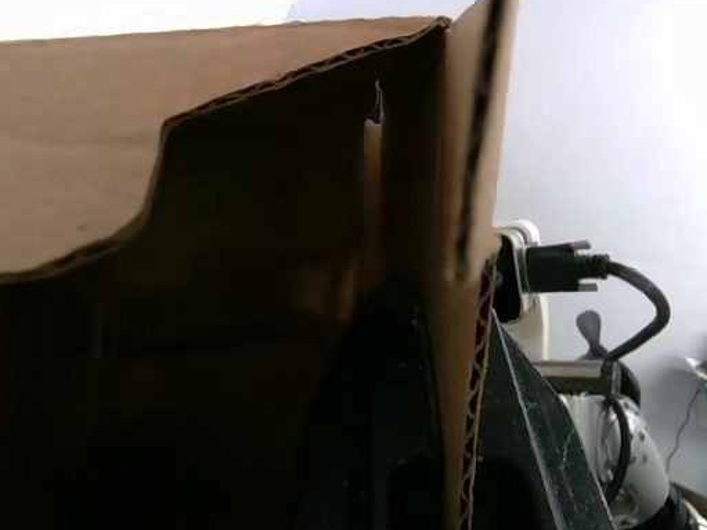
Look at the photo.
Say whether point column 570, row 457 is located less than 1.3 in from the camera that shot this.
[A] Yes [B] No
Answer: [B]
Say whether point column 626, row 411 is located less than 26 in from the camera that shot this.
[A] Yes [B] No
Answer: [A]
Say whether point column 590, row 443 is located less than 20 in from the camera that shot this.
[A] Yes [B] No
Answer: [A]
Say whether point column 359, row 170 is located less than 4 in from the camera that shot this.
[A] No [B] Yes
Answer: [A]
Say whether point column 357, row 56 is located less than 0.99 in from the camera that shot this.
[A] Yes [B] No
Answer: [B]
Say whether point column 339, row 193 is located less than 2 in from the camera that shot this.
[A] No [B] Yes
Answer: [A]
